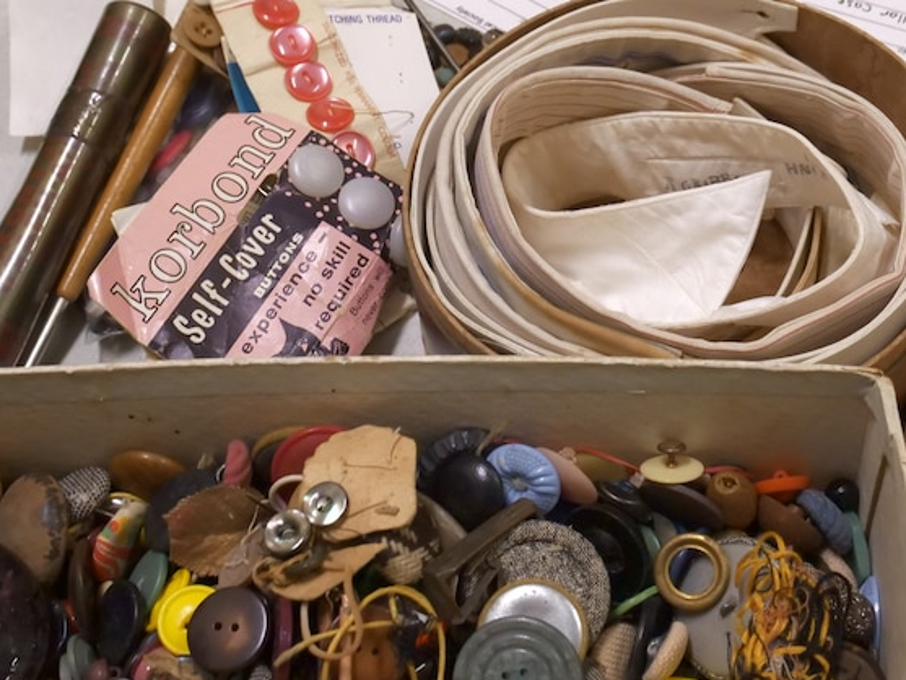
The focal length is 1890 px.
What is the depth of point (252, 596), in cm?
48.5
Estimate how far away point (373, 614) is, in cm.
49.0
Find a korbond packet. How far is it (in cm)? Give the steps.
Position in the image: (246, 254)
Edge pixels: (93, 274), (386, 238)
Size in pixels = sqrt((386 - 93)^2 + (274 - 238)^2) = 295 px
True size ≈ 8.9 cm
Distance from the camera = focal length * true size / size in pixels = 1890 * 8.9 / 295 = 57.0 cm
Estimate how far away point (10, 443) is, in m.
0.521
